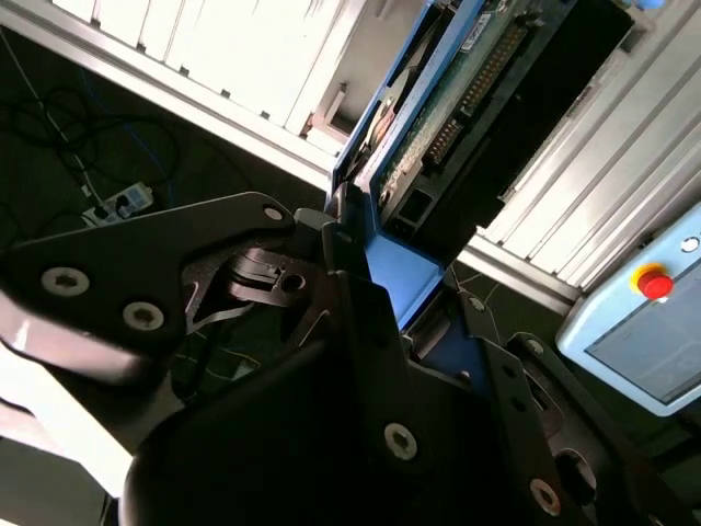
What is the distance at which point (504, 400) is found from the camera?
0.286 ft

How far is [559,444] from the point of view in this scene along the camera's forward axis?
0.103 meters

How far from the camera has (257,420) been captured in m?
0.066

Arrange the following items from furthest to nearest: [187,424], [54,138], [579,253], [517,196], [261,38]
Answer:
1. [54,138]
2. [579,253]
3. [517,196]
4. [261,38]
5. [187,424]

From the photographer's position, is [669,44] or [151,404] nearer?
[151,404]

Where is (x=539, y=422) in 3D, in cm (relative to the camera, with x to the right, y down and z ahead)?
(3.8, 3.2, 8.6)

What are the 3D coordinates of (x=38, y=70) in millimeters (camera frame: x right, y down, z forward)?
(-834, -511, 1152)

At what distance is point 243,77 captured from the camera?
0.391 metres

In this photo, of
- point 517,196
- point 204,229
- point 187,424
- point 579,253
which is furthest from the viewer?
point 579,253

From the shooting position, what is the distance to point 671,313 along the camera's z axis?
18.88 inches

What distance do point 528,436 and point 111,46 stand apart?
0.442m

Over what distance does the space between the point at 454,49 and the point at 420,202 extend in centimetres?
5.8

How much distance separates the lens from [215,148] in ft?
4.123

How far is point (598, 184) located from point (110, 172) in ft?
4.264

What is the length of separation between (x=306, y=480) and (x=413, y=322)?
81mm

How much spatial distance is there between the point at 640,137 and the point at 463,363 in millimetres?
429

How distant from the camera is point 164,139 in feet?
4.076

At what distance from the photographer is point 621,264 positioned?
47.8 cm

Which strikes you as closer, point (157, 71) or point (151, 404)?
point (151, 404)

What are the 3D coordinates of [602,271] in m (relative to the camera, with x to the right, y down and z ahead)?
(0.289, 0.012, 0.490)

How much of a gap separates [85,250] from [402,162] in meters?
0.097

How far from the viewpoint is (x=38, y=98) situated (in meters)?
1.185
